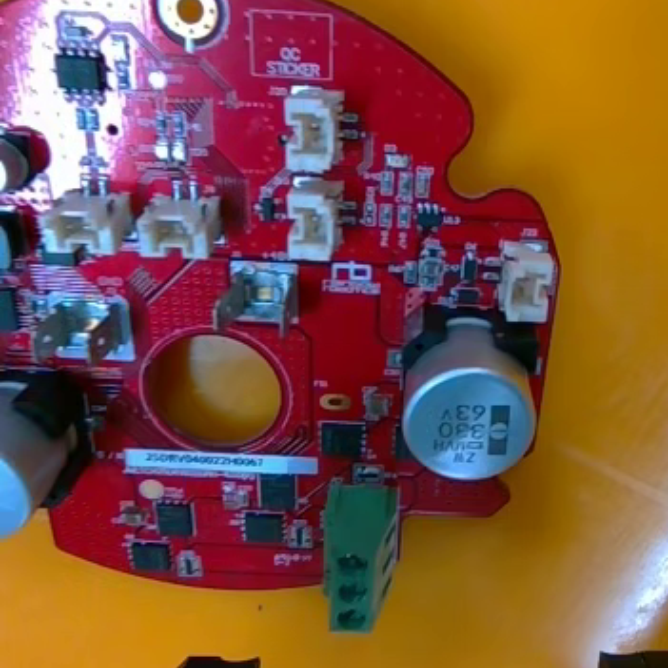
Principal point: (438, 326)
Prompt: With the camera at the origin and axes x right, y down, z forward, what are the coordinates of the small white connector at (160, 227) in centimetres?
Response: (-3.3, -1.2, 8.8)

